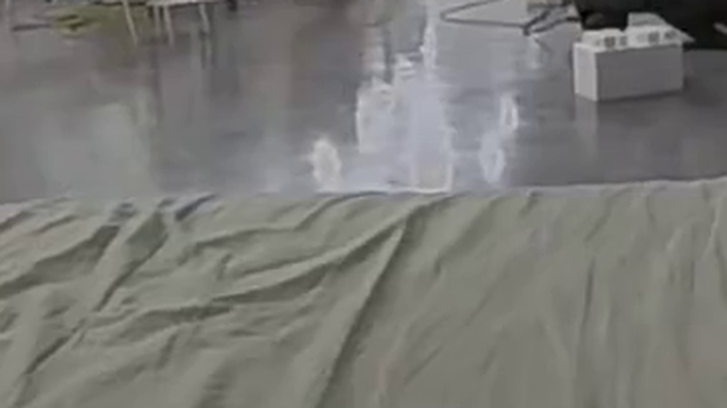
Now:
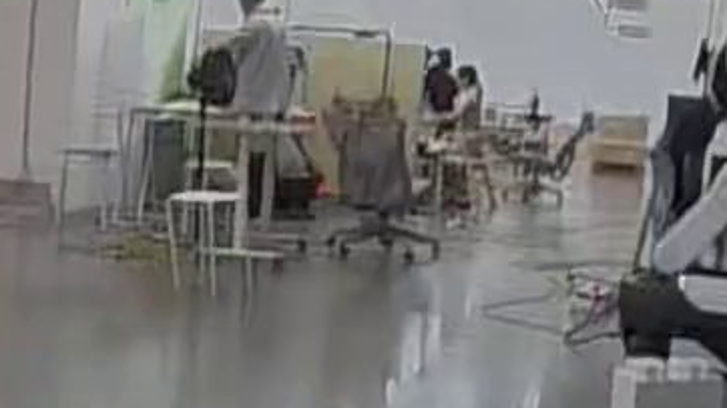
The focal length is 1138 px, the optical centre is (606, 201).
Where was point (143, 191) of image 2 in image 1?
out of view
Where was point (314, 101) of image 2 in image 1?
out of view
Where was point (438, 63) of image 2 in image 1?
out of view
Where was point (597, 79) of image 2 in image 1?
out of view
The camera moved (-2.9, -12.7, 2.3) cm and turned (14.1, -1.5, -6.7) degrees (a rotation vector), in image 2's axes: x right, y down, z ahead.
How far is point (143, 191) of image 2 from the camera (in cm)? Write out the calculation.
Match in image 1: out of view, so can't triangulate
Estimated depth ≈ 645.8 cm
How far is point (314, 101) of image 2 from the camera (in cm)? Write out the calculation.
Match in image 1: out of view, so can't triangulate
Estimated depth ≈ 655.3 cm
